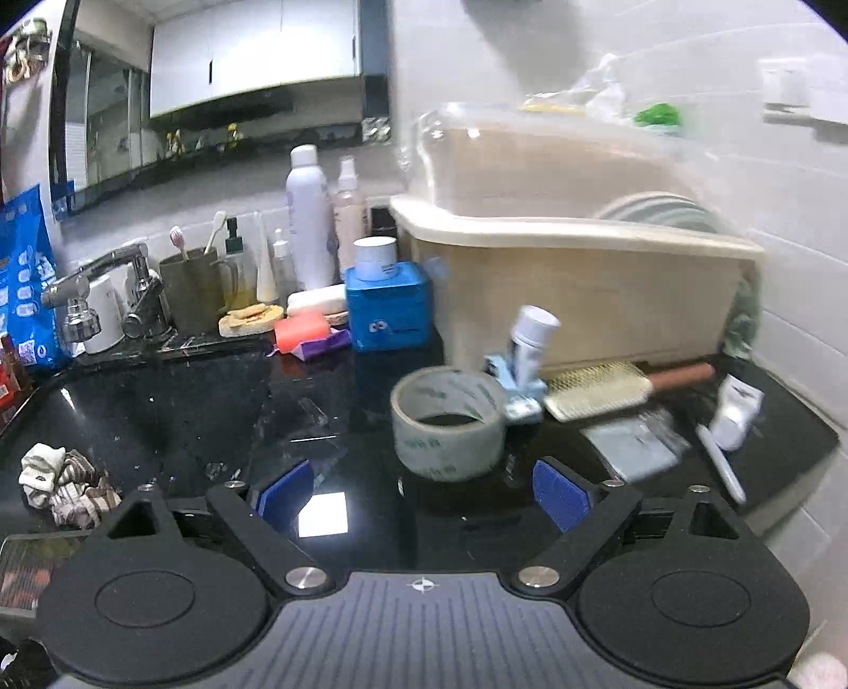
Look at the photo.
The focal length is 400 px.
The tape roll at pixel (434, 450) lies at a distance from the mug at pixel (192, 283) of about 16.7 in.
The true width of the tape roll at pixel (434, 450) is 3.1 in.
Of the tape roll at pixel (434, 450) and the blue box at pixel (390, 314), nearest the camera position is the tape roll.
